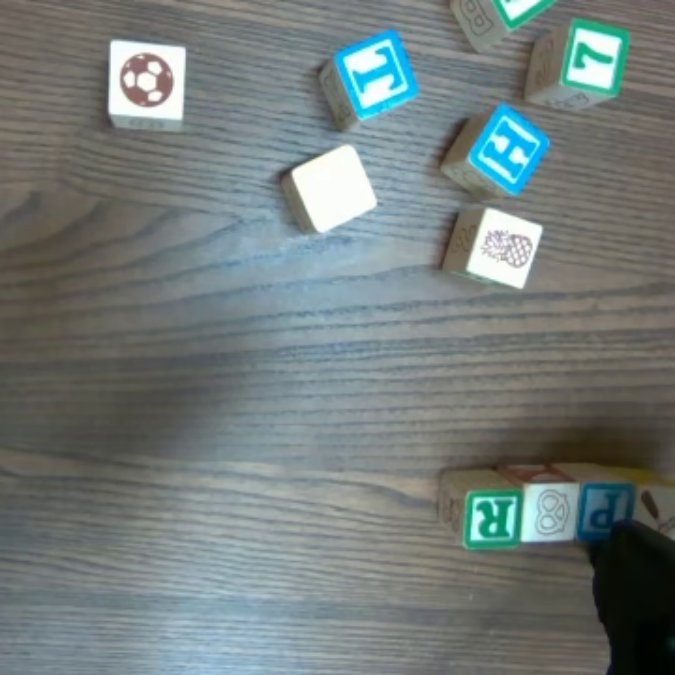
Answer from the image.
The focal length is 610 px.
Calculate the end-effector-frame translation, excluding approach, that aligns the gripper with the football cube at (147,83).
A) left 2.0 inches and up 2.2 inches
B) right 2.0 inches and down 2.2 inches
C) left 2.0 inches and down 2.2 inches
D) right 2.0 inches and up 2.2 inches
A

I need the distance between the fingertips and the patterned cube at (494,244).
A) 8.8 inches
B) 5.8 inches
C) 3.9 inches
A

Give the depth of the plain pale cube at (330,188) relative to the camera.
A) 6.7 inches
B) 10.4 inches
B

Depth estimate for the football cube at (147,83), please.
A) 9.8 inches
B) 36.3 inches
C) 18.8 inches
A

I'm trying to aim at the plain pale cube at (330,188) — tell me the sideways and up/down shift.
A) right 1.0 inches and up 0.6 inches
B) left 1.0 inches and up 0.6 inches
A

